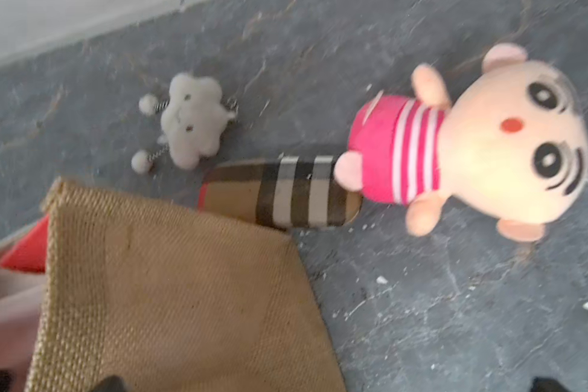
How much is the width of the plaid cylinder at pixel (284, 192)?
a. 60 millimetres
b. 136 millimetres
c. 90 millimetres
a
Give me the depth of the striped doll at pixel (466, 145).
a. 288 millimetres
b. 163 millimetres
a
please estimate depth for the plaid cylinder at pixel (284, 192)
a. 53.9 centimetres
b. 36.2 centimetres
b
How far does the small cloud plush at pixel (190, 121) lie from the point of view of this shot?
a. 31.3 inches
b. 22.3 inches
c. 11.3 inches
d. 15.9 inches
d
